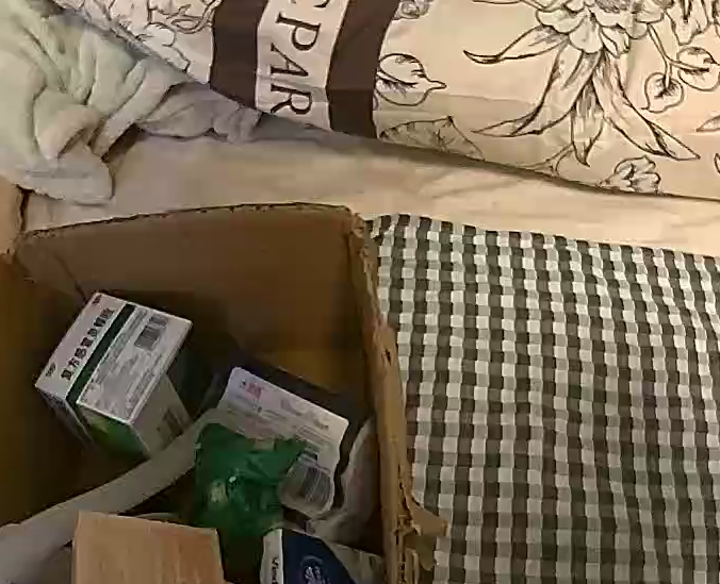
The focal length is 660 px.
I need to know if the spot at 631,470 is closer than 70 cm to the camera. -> yes
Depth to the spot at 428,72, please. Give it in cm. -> 45 cm
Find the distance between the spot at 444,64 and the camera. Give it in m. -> 0.45 m
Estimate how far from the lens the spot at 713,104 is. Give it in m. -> 0.43 m
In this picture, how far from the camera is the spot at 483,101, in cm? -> 46 cm
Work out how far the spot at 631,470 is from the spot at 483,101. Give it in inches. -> 11 in
